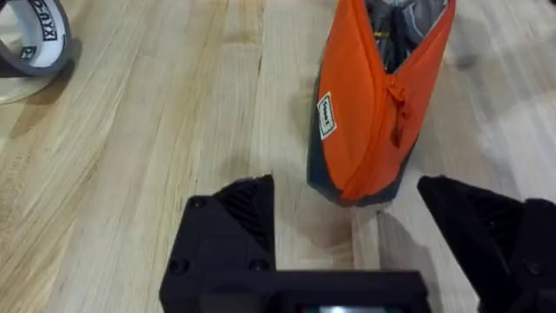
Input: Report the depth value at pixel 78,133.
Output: about 30.1 centimeters
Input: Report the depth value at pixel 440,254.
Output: about 25.7 centimeters
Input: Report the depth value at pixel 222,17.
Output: about 38.6 centimeters
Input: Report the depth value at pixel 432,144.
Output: about 30.8 centimeters
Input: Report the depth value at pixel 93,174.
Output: about 28.1 centimeters
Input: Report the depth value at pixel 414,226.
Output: about 26.8 centimeters
